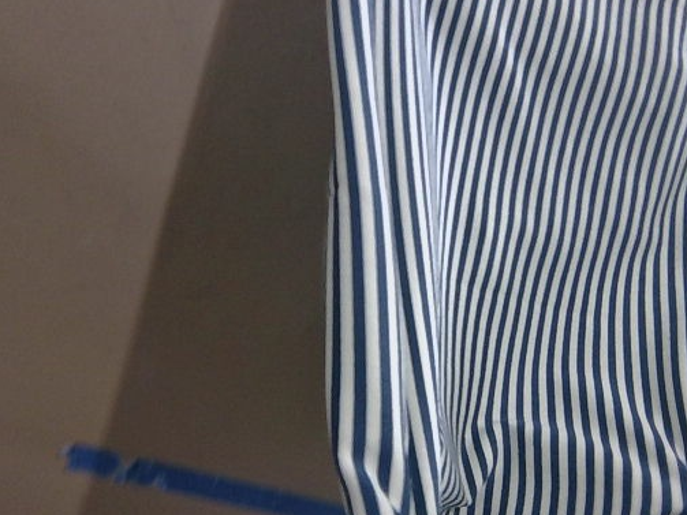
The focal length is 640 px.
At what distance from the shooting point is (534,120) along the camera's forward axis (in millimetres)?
270

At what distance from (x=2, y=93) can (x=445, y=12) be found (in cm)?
17.2

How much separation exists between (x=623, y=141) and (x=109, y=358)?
0.233 m

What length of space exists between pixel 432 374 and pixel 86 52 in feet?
0.555

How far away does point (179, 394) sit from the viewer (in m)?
0.241

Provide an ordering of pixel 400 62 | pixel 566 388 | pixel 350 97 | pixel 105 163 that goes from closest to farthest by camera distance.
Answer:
pixel 350 97 < pixel 400 62 < pixel 105 163 < pixel 566 388

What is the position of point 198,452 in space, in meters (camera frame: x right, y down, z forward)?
(-0.055, 0.075, 0.244)

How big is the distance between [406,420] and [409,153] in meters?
0.078

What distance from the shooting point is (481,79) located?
0.866 feet

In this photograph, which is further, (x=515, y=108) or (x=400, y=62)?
(x=515, y=108)

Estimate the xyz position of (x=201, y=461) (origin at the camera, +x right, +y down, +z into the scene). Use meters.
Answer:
(-0.054, 0.078, 0.244)

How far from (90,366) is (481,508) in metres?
0.155

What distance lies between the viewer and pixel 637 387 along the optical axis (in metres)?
0.268

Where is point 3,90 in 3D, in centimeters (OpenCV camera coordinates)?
(-12.0, -5.9, 22.5)

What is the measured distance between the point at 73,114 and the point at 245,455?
143 mm

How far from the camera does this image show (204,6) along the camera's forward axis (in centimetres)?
24.0

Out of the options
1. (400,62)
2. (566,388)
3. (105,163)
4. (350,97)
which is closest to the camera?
(350,97)

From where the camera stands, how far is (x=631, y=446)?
0.847 ft

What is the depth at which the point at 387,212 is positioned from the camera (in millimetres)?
166

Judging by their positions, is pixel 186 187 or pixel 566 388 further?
pixel 566 388

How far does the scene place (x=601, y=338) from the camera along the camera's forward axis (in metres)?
0.271

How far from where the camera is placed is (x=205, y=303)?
243 millimetres

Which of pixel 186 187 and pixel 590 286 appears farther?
pixel 590 286
